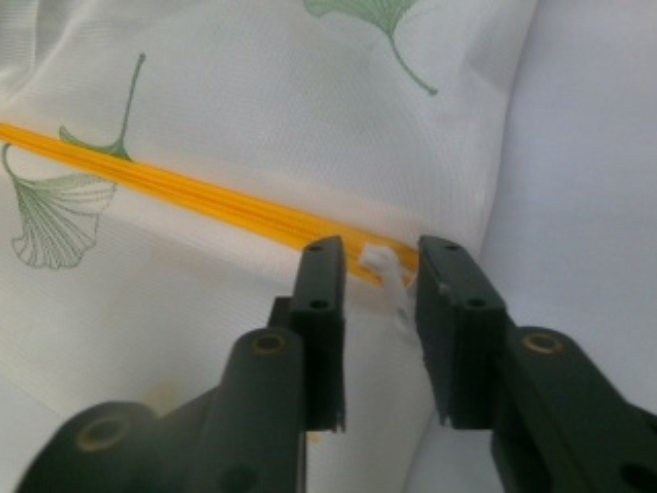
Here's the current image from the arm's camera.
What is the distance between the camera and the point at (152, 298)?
15.5 centimeters
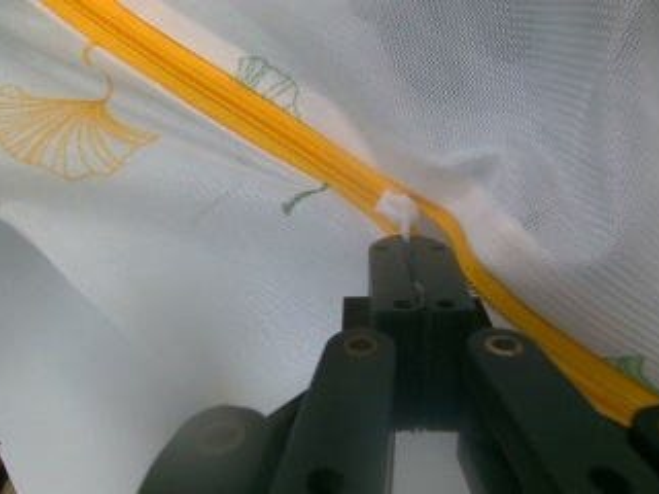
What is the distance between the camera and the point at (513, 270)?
9.9 centimeters
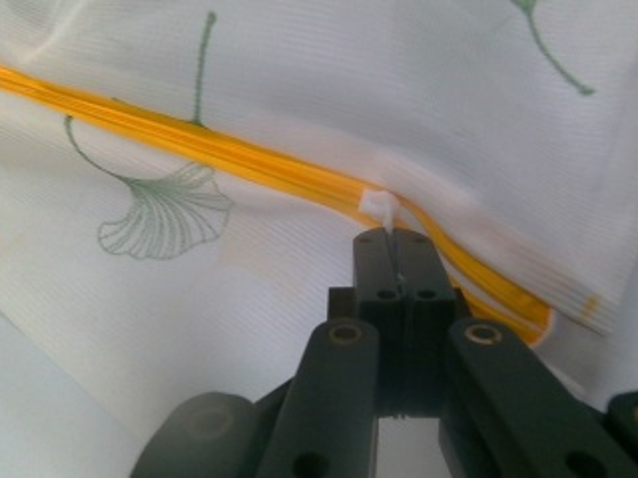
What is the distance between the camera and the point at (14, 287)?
18.6 centimeters
